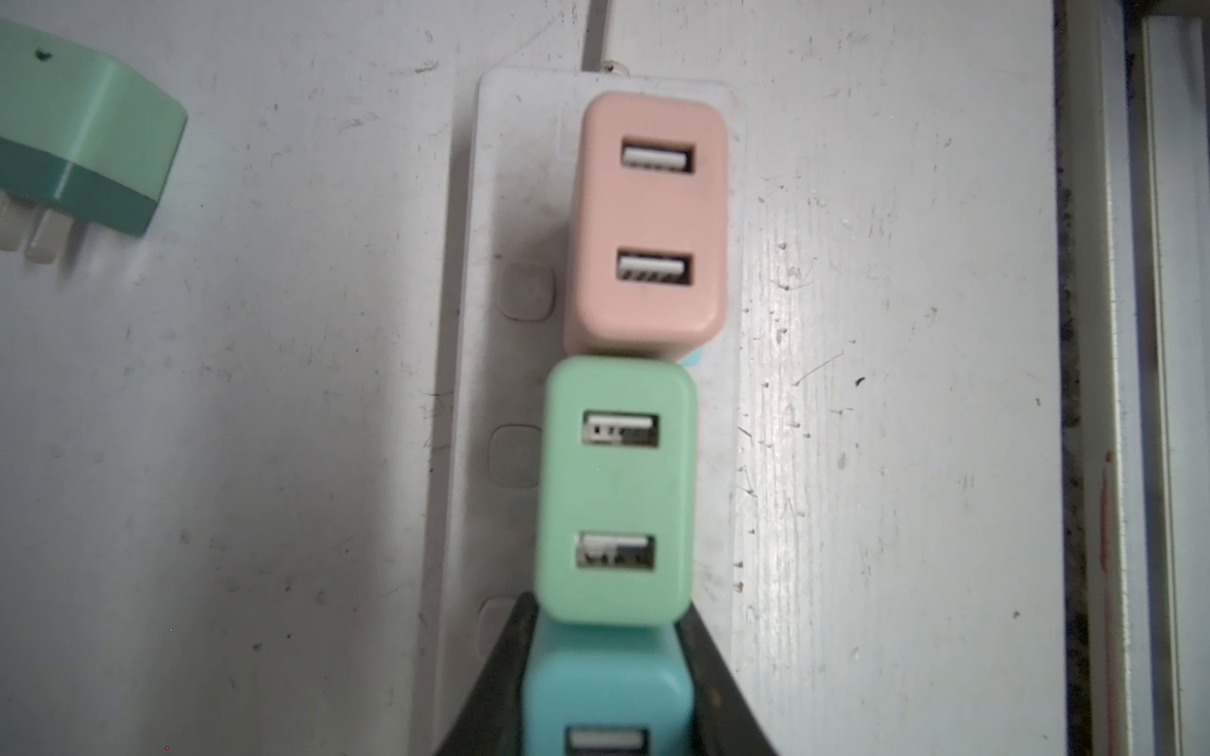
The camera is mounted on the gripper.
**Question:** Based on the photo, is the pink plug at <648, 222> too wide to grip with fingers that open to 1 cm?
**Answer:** Yes

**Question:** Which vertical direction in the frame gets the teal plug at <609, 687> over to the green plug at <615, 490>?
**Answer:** Up

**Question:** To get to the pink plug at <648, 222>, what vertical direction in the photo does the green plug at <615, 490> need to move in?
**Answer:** Up

